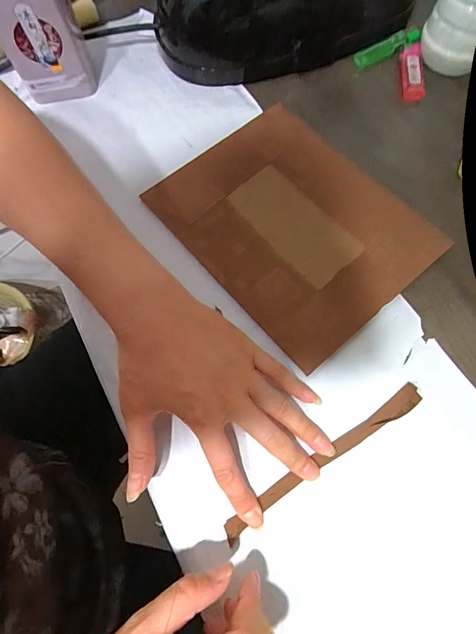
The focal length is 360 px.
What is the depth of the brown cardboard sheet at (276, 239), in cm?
34.1
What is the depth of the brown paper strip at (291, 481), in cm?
26.7
